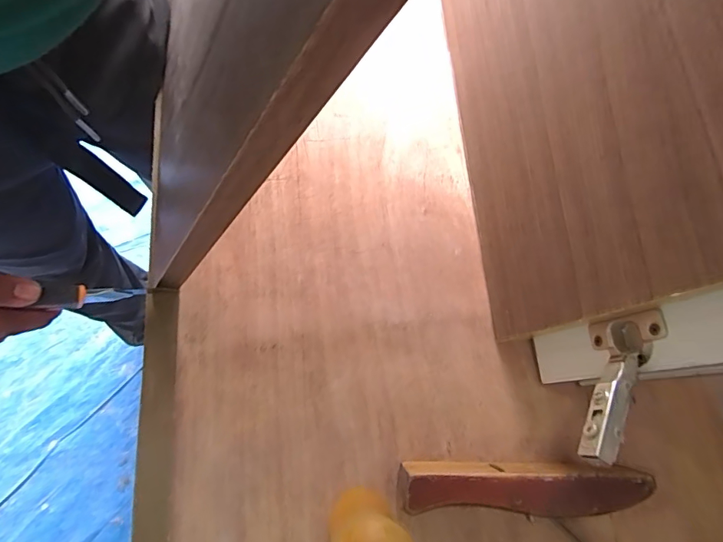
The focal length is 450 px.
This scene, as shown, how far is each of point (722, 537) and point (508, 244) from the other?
0.313 metres

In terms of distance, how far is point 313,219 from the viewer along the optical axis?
448 millimetres

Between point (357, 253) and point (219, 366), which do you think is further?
point (357, 253)

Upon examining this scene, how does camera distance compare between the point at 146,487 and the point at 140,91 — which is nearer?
the point at 146,487

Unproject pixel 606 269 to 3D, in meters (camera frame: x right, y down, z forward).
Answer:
(0.168, -0.001, 0.306)

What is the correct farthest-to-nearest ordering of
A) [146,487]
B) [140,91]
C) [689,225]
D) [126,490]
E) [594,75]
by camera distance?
[126,490] > [140,91] > [146,487] > [594,75] > [689,225]

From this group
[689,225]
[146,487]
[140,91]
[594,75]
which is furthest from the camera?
[140,91]

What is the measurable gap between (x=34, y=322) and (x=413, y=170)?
1.224 feet

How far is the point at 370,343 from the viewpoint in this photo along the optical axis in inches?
16.24

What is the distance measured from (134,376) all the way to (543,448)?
34.75 inches

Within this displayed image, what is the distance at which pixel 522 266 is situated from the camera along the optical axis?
387 millimetres

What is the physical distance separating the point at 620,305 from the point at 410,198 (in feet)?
0.738

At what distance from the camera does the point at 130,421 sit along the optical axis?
0.948 m

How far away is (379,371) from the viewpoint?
0.405 m

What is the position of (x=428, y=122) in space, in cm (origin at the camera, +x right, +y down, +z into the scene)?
(7.4, -16.3, 49.0)

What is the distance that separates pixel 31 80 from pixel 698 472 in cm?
66.8

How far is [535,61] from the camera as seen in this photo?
0.379 metres

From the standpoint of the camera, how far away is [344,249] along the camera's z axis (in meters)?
0.439

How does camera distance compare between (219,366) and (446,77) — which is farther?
(446,77)

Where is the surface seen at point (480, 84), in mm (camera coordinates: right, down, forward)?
(121, -189, 451)

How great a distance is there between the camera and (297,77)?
16.9 centimetres

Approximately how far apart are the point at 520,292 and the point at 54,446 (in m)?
1.003

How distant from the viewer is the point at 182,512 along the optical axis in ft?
1.177
